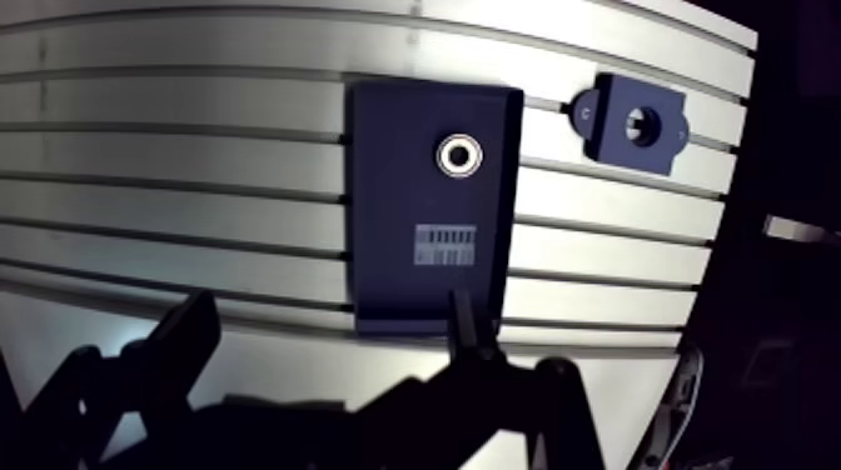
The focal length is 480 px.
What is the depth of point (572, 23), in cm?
34.5
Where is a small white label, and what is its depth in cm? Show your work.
Location: (444, 241)
Opposite edges: (414, 245), (474, 245)
Size in the image = 474 − 414 = 60 px
Physical size ≈ 5.1 cm
Distance = focal length × physical size ÷ size in the image = 480 × 5.1 ÷ 60 = 40.8 cm
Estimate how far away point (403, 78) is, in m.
0.357
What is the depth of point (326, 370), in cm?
44.2
